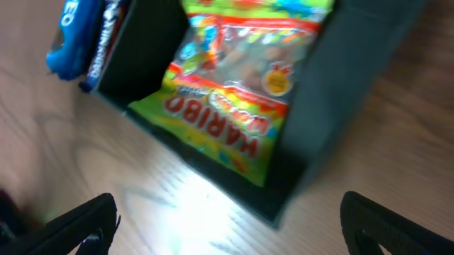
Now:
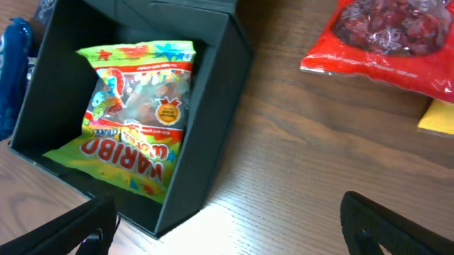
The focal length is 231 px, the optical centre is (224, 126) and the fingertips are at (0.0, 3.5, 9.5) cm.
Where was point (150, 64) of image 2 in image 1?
[264, 18]
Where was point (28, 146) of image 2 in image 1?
[113, 93]
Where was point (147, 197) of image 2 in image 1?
[240, 175]
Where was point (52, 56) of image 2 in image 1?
out of view
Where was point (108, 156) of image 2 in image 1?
[193, 119]
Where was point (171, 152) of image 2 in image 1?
[272, 128]
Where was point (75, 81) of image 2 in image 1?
[166, 26]
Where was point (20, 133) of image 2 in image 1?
[107, 77]
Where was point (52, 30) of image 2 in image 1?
out of view
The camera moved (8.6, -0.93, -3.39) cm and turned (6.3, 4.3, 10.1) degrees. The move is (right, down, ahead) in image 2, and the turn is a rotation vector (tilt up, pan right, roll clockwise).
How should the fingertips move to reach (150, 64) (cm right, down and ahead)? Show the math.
Match in image 1: (264, 18)
Lens distortion: small
With the camera's turn undone = (264, 18) rotated by (-6.3, -4.3, -10.1) degrees = (229, 45)
Shift in x = 229 − 150 = 79 px
Pixels from centre = 229 − 224 = 5 px
Depth = (focal length × move right − pixels from centre × move ahead) ÷ shift = (231 × 8.6 − 5 × (-3.39)) ÷ 79 = (1986.6 − (-16.95)) ÷ 79 = 2003.55 ÷ 79 = 25.4 cm
Right of the camera = (x − centre x) × depth ÷ focal length = (150 − 224) × 25.4 ÷ 231 = -8.1 cm
Down from the camera = (y − centre y) × depth ÷ focal length = (64 − 126) × 25.4 ÷ 231 = -6.8 cm
Offset = (right, down, depth) − fingertips = (-8.1, -6.8, 25.4) − (0.0, 3.5, 9.5) = (-8.1, -10.3, 15.9) cm
Between the fingers? no
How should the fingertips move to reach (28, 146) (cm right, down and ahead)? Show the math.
Match in image 1: (113, 93)
Lens distortion: small
With the camera's turn undone = (113, 93) rotated by (-6.3, -4.3, -10.1) degrees = (90, 140)
Shift in x = 90 − 28 = 62 px
Pixels from centre = 90 − 224 = -134 px
Depth = (focal length × move right − pixels from centre × move ahead) ÷ shift = (231 × 8.6 − (-134) × (-3.39)) ÷ 62 = (1986.6 − 454.26) ÷ 62 = 1532.34 ÷ 62 = 24.7 cm
Right of the camera ≈ -21.3 cm
Down from the camera ≈ 2.2 cm
Offset = (right, down, depth) − fingertips = (-21.3, 2.2, 24.7) − (0.0, 3.5, 9.5) = (-21.3, -1.3, 15.2) cm
Between the fingers? no
